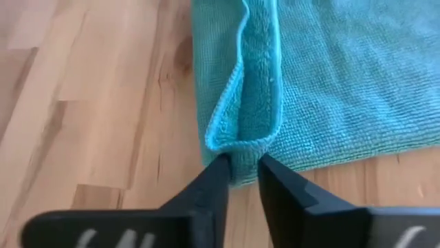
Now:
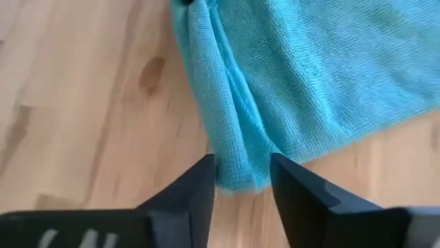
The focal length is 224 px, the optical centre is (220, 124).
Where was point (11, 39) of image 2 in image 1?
[47, 43]
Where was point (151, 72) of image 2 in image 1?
[187, 50]
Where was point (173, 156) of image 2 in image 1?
hidden
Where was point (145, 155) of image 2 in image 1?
[188, 131]
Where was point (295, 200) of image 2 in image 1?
on the gripper
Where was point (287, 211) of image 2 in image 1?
on the gripper
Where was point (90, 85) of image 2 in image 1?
[124, 71]
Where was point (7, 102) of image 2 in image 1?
[44, 100]
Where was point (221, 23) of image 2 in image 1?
out of view
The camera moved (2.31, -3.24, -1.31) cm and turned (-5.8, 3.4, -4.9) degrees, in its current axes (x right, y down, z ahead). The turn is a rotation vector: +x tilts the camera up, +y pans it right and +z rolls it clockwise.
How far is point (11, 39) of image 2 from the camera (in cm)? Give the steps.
Same point in image 1: (47, 43)
Lens distortion: small
With the camera's turn undone = (47, 43) rotated by (5.8, -3.4, 4.9) degrees = (25, -6)
Shift in y = -6 - 39 = -45 px
Pixels from centre = -6 - 124 = -130 px
Depth = (focal length * move down - pixels from centre * move ahead) / shift = (224 * (-3.24) - (-130) * (-1.31)) / (-45) = (-725.76 - 170.3) / (-45) = -896.06 / (-45) = 19.9 cm
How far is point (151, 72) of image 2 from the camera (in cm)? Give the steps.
Same point in image 1: (187, 50)
Lens distortion: small
With the camera's turn undone = (187, 50) rotated by (5.8, -3.4, 4.9) degrees = (179, 20)
Shift in y = 20 - 72 = -52 px
Pixels from centre = 20 - 124 = -104 px
Depth = (focal length * move down - pixels from centre * move ahead) / shift = (224 * (-3.24) - (-104) * (-1.31)) / (-52) = (-725.76 - 136.24) / (-52) = -862 / (-52) = 16.6 cm
